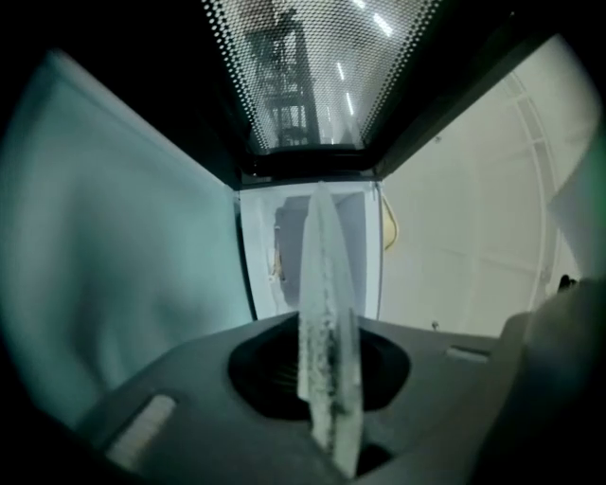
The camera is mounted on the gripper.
Q1. Estimate the distance from the camera to the spot at pixel x=253, y=177.
[1] 16.6 cm
[2] 9.4 cm
A1. 1

Q2. How much distance separates the camera from the spot at pixel x=362, y=170?
[1] 17.2 cm
[2] 8.6 cm
A2. 1

Q3. Determine the distance from the spot at pixel x=253, y=177 to the spot at pixel x=248, y=185.
[1] 2.7 cm
[2] 4.8 cm
[3] 8.7 cm
A3. 1

